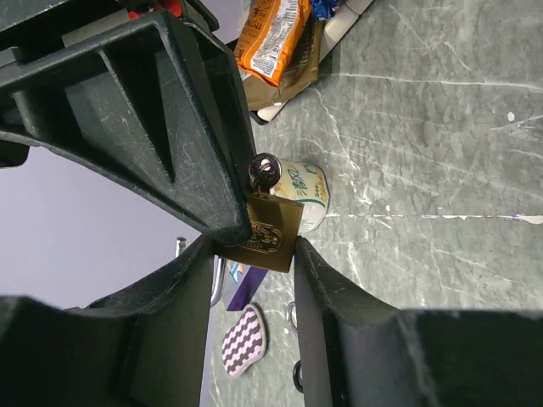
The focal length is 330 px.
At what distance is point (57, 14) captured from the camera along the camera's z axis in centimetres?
10.7

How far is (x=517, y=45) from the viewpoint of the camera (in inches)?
10.85

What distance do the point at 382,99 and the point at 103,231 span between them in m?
0.536

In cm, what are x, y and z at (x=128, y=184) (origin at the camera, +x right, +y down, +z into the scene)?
(-5.1, -0.8, 12.0)

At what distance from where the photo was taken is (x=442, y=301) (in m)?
0.310

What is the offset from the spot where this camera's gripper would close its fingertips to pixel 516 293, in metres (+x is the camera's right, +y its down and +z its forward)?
(0.201, 0.052, 0.111)

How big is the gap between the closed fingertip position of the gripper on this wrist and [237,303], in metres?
0.478

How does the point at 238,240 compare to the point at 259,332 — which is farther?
the point at 259,332

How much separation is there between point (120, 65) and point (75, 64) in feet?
0.050

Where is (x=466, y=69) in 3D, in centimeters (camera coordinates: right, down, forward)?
(18.5, -12.9, 31.1)

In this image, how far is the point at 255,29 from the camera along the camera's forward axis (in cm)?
50.9

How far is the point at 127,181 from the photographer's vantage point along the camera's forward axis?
0.120m

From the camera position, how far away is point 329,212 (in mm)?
454

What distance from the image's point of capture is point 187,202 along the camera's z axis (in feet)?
0.397

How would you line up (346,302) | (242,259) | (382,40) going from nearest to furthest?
(346,302) → (242,259) → (382,40)

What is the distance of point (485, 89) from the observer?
0.294 m

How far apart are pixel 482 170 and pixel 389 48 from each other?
0.623 feet

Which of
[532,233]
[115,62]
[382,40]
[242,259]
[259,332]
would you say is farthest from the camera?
[259,332]

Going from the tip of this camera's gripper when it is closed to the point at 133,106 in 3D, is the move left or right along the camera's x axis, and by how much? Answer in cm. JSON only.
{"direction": "left", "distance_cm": 3.9}

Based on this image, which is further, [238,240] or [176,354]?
[238,240]

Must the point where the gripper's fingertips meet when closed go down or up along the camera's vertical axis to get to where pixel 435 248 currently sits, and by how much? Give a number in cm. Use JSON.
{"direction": "down", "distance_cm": 2.4}

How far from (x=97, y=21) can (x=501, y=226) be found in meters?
0.310

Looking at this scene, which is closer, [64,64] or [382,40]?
[64,64]

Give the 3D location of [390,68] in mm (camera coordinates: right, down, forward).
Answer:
(141, -161, 386)

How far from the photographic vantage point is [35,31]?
0.112 meters

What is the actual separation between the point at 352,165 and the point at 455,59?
0.158 metres

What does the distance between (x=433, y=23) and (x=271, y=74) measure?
0.204m
